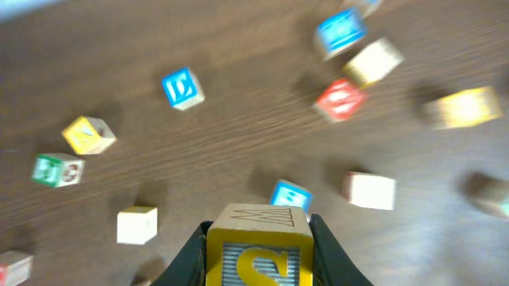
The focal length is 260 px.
[request] Does the red-edged cube at (339,102) sit sideways between the yellow-faced wooden cube at (258,233) and the image's left edge?
A) no
B) yes
[reply] A)
[request] From the camera's view, which of the two is not the leftmost: the yellow-faced wooden cube at (258,233) or the red-edged cube at (339,102)?
A) the red-edged cube
B) the yellow-faced wooden cube
[reply] A)
